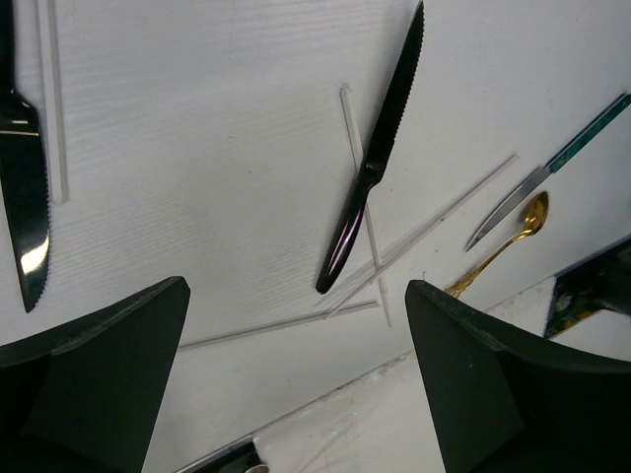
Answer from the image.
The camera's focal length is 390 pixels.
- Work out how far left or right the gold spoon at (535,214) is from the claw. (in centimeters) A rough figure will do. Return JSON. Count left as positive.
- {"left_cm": -24}
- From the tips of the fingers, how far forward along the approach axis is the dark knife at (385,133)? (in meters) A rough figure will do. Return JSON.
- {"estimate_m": 0.15}
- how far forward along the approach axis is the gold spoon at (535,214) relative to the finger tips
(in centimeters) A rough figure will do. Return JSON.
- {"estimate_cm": 19}
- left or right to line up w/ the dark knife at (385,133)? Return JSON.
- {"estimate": "right"}
